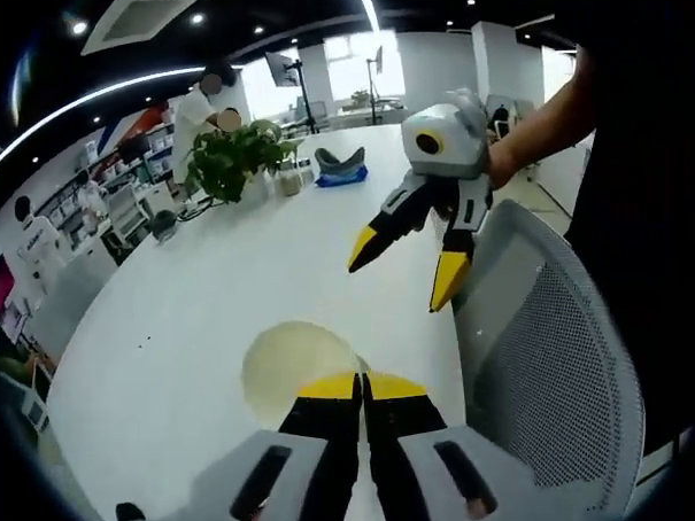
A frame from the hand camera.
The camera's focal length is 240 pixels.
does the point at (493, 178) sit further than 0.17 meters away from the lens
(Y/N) Y.
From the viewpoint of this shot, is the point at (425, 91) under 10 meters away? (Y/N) Y.
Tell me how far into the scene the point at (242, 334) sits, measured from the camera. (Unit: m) 0.378 meters.
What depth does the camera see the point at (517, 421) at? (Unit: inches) 7.2 inches.
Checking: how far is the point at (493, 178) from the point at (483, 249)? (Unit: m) 0.140 meters.
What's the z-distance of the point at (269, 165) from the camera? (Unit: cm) 74.1 centimeters.
